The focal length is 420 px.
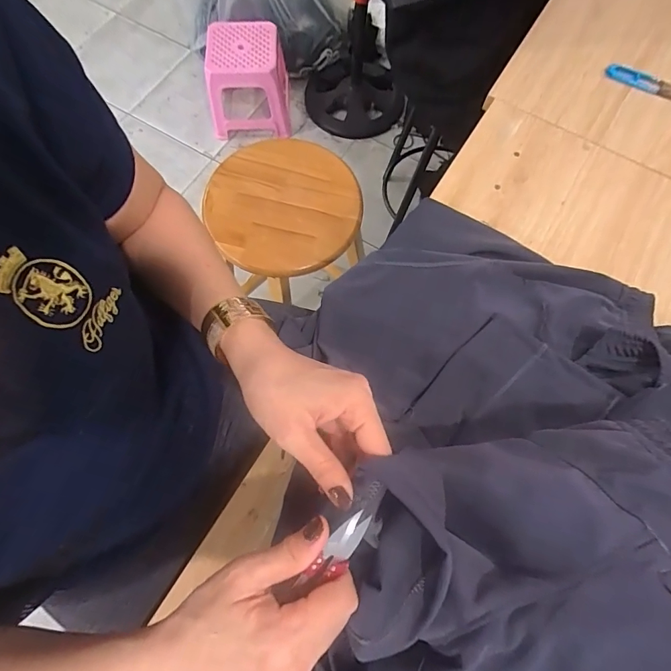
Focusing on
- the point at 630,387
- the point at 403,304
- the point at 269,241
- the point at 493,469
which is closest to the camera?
the point at 493,469

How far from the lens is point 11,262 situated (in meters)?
0.196

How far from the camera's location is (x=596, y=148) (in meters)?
0.613

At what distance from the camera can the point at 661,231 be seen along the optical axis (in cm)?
56.4

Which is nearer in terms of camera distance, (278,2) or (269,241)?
(269,241)

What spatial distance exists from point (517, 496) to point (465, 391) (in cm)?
15.9

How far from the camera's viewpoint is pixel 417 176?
126.3 centimetres

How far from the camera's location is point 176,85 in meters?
1.688

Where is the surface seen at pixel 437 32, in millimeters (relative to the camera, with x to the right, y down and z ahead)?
(185, -550, 766)

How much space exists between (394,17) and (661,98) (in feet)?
1.577

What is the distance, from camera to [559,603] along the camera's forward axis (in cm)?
26.1

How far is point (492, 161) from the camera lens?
1.933 feet

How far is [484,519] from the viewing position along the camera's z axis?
1.011 feet

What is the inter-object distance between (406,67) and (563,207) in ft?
1.626

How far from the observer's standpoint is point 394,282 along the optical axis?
51.1 cm

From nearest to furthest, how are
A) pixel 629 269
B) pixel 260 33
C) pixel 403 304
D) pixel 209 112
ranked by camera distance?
1. pixel 403 304
2. pixel 629 269
3. pixel 260 33
4. pixel 209 112

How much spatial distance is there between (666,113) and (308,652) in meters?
0.812

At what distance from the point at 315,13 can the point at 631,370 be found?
1591 mm

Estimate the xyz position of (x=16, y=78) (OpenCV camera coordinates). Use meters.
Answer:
(-0.132, -0.107, 0.175)

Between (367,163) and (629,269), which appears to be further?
(367,163)

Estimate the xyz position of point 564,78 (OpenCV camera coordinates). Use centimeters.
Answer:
(35.5, -39.8, 65.5)

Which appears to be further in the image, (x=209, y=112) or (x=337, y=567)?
(x=209, y=112)

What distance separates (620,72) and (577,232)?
294 millimetres
